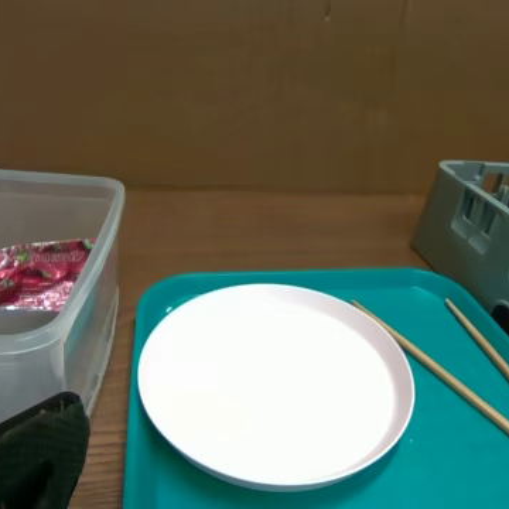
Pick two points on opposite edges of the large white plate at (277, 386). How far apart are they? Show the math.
Physical size ≈ 18.4 cm
Edge pixels: (139, 387), (413, 387)
Size in the image = 413 - 139 = 274 px
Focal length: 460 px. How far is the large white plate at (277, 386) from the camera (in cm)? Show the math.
Depth = focal length · physical size / size in the image = 460 · 18.4 / 274 = 30.9 cm
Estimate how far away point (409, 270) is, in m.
0.464
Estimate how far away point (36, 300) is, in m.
0.321
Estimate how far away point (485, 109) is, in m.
0.661
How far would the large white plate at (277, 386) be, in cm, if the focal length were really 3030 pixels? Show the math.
Depth = focal length · physical size / size in the image = 3030 · 18.4 / 274 = 203.5 cm
